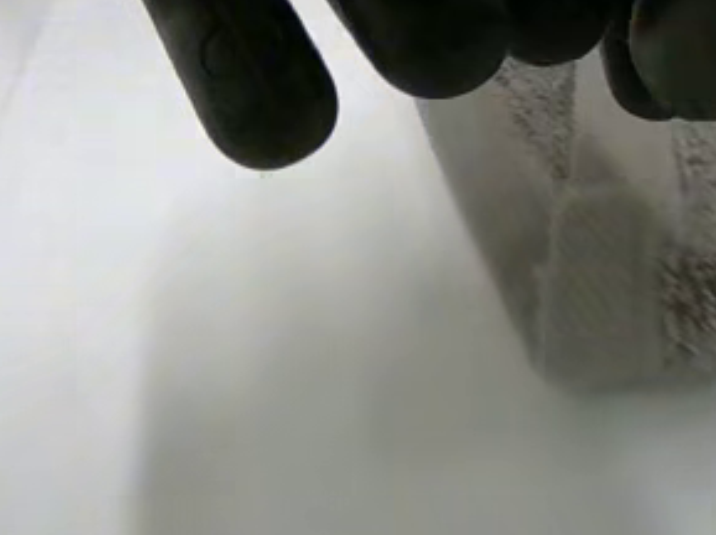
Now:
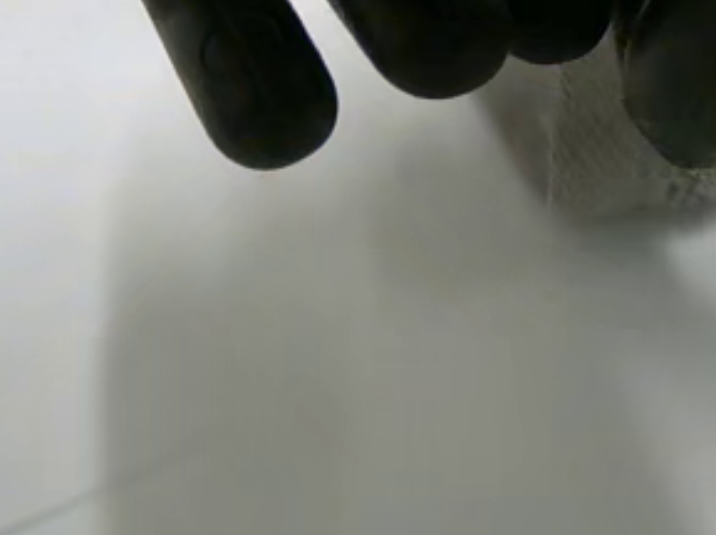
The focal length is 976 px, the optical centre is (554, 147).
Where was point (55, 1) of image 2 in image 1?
[85, 133]
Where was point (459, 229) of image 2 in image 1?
[461, 393]
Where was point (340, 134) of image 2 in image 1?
[349, 285]
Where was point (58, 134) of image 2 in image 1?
[78, 275]
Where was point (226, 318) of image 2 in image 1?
[229, 482]
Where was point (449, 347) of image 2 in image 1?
[445, 525]
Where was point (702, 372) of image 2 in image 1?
out of view
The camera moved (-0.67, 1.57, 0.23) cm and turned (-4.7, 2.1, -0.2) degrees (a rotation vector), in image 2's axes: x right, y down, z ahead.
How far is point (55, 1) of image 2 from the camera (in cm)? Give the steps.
Same point in image 1: (85, 133)
Lens distortion: small
Without the rotation = (85, 133) rotated by (4.7, -2.1, 0.2) degrees = (38, 50)
Parallax in y = 50 − 1 = 49 px
Pixels from centre = 50 − 147 = -97 px
Depth = (focal length × move down − pixels from centre × move ahead) / parallax = (976 × 1.57 − (-97) × 0.23) / 49 = (1532.32 − (-22.31)) / 49 = 1554.63 / 49 = 31.7 cm
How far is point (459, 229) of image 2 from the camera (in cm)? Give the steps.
Same point in image 1: (461, 393)
Lens distortion: small
Without the rotation = (461, 393) rotated by (4.7, -2.1, 0.2) degrees = (426, 310)
Parallax in y = 310 − 229 = 81 px
Pixels from centre = 310 − 147 = 163 px
Depth = (focal length × move down − pixels from centre × move ahead) / parallax = (976 × 1.57 − 163 × 0.23) / 81 = (1532.32 − 37.49) / 81 = 1494.83 / 81 = 18.5 cm
